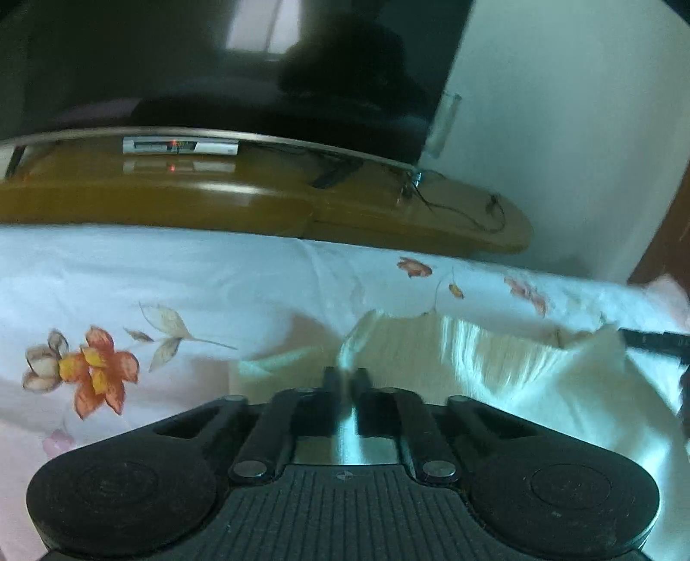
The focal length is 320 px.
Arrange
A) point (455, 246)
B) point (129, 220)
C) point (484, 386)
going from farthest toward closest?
point (455, 246) → point (129, 220) → point (484, 386)

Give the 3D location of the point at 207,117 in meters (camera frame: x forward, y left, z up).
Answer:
(0.520, 0.272, 0.360)

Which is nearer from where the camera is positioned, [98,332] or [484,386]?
[98,332]

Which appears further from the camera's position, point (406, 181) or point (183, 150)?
point (406, 181)

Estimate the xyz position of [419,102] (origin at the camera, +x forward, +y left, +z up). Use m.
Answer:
(0.578, -0.160, 0.417)

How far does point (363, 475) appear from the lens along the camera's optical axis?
0.197 feet

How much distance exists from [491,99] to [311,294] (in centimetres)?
98.2

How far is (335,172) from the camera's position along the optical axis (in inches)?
25.39

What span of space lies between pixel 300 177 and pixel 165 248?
448 millimetres

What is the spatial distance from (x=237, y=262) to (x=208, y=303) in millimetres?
47

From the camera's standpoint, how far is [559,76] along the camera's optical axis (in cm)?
71.6

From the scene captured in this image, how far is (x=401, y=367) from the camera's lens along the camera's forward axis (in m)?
0.159

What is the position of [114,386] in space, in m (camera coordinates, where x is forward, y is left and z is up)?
(0.114, 0.105, -0.040)

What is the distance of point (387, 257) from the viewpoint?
27.8cm

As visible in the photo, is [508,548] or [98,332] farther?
[98,332]

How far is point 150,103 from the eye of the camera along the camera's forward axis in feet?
1.514

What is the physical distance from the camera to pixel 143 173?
1.630 ft

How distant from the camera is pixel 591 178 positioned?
100.0cm

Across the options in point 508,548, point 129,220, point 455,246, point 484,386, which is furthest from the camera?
point 455,246

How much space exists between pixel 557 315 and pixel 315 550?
1.154 ft

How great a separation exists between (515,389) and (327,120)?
1.973 feet

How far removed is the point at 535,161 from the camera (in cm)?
94.2

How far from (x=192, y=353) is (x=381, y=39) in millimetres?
642
